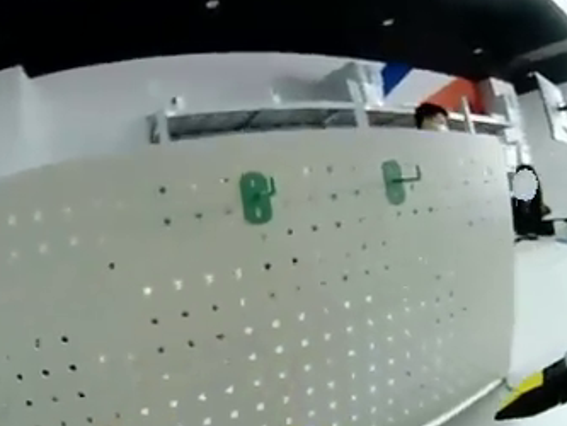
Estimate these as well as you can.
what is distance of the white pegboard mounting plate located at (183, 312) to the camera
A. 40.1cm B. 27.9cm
B
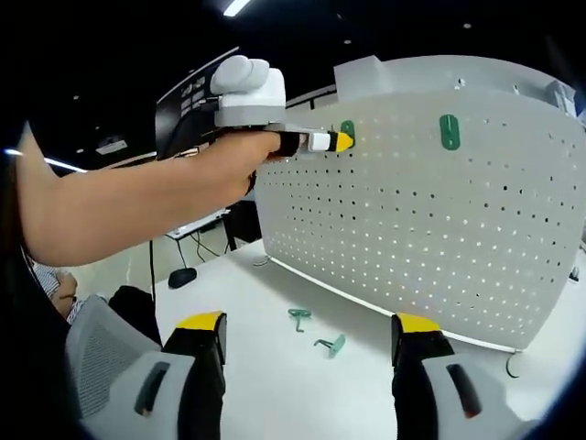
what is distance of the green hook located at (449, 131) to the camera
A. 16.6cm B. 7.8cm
A
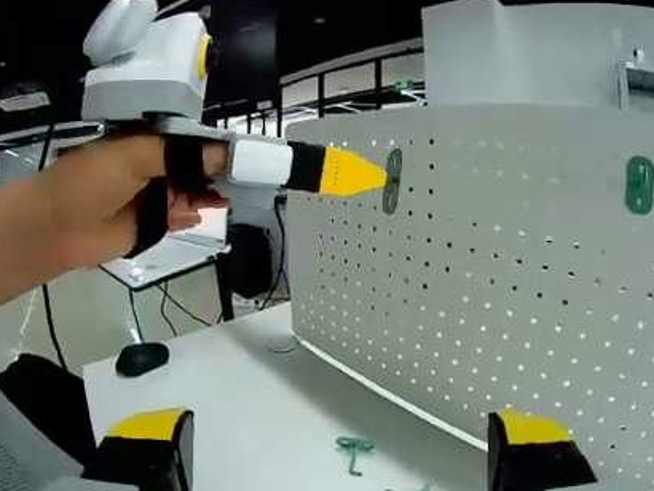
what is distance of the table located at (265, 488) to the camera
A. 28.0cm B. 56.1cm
A
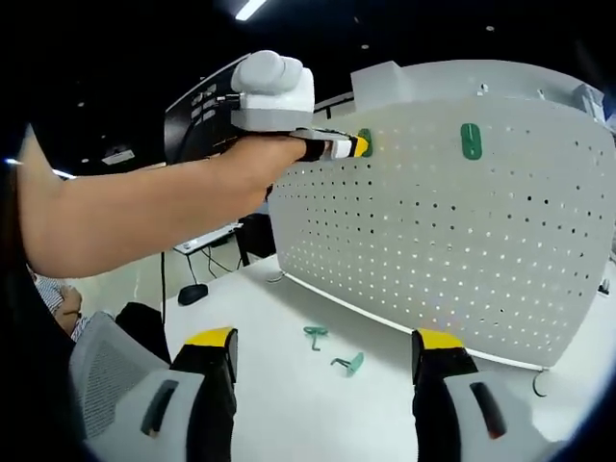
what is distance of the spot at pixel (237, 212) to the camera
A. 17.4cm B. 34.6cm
A
